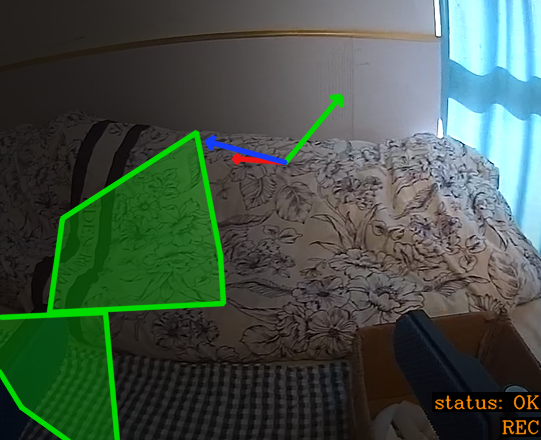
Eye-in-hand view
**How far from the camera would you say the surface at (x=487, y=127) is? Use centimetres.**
About 137.5 centimetres.

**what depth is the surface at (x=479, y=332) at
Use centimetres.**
About 49.2 centimetres.

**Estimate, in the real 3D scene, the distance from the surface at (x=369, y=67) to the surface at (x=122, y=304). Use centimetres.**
About 107.6 centimetres.

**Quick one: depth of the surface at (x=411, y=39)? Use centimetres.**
About 120.2 centimetres.

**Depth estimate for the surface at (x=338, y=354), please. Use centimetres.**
About 63.1 centimetres.

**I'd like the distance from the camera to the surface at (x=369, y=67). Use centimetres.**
About 124.9 centimetres.

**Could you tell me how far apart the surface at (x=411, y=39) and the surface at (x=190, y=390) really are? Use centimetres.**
About 125.1 centimetres.

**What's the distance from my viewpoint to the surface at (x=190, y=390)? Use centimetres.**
About 58.8 centimetres.

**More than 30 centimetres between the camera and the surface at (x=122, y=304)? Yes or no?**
Yes.

